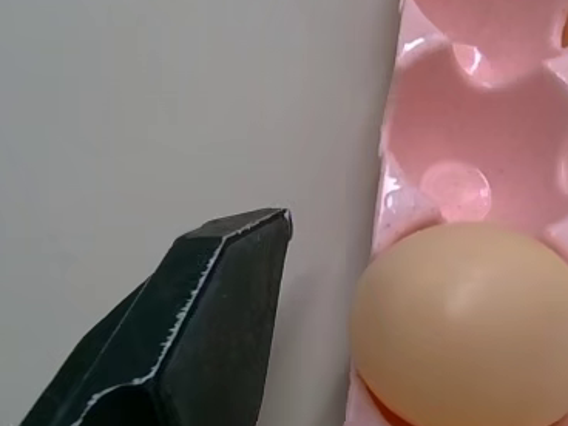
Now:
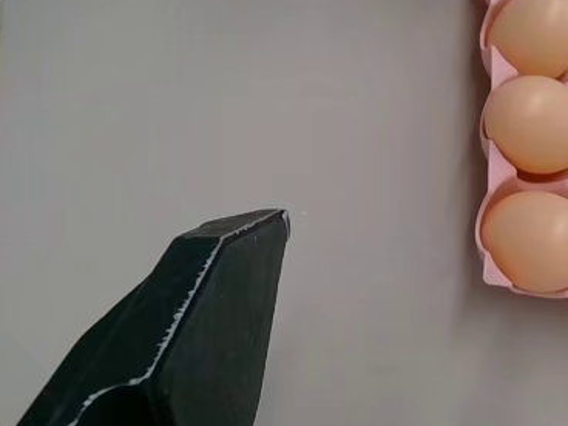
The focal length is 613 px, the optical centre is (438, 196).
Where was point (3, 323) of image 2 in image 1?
out of view
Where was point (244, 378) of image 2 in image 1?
on the gripper
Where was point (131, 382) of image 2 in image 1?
on the gripper
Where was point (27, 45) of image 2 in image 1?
out of view
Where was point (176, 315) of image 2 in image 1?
on the gripper
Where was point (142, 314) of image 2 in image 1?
on the gripper
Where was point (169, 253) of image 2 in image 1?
on the gripper
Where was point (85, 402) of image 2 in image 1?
on the gripper
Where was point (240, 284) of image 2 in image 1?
on the gripper
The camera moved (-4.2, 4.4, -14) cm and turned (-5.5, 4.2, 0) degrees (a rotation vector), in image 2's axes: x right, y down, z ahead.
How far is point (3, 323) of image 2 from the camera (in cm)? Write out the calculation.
Match in image 1: out of view, so can't triangulate
Estimated depth ≈ 17.6 cm
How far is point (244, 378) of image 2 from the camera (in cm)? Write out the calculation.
Match in image 1: it moves with the camera, so can't triangulate
Estimated depth ≈ 8.0 cm
